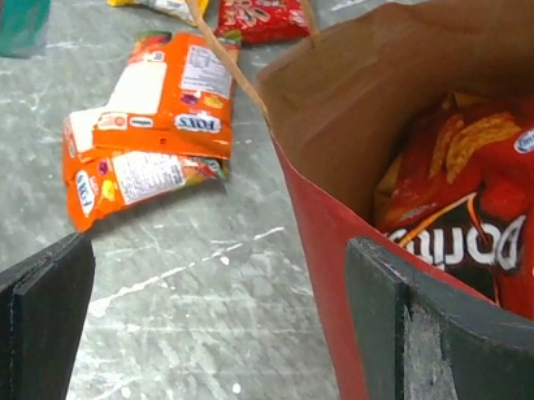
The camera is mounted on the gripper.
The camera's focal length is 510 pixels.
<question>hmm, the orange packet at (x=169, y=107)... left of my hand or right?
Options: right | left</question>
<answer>left</answer>
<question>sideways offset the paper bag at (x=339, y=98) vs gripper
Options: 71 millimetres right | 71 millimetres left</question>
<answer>71 millimetres right</answer>
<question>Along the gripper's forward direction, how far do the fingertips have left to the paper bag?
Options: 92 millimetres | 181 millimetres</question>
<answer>181 millimetres</answer>
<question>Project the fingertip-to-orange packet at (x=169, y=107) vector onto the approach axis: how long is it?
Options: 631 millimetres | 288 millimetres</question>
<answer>288 millimetres</answer>
